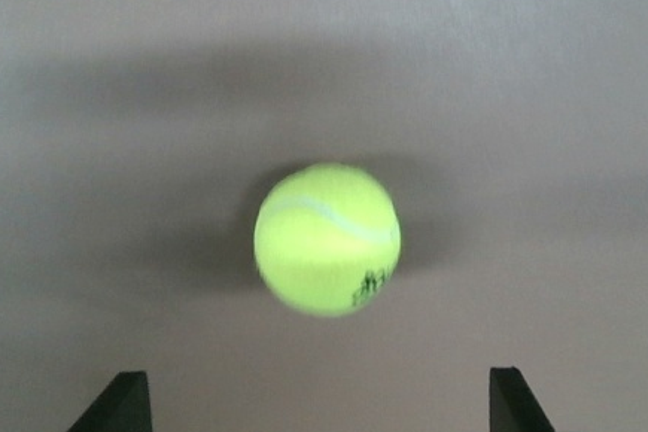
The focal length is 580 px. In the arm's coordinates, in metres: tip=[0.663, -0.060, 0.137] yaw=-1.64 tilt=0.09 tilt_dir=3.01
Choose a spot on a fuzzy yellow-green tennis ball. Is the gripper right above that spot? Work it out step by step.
Fuzzy yellow-green tennis ball: at (326, 227)
Where the gripper would land: (332, 267)
Offset right in the picture ≈ -0.002 m
Offset up in the picture ≈ 0.018 m
Picture right, in the arm's axes = (cos(yaw), sin(yaw)) = (cos(-1.64), sin(-1.64)) = (-0.069, -0.998)
Picture up, in the arm's axes = (-sin(yaw), cos(yaw)) = (0.998, -0.069)
Move = offset right × picture right + offset up × picture up = -0.002 × (-0.069, -0.998) + 0.018 × (0.998, -0.069) = (0.018, 0.001) m
New position = tip + move = (0.663, -0.060) + (0.018, 0.001) = (0.681, -0.059) m
Length of the move = √(0.018² + 0.001²) = 0.018 m
Lined up (within 0.02 m)? 0.018 < 0.02, so yes
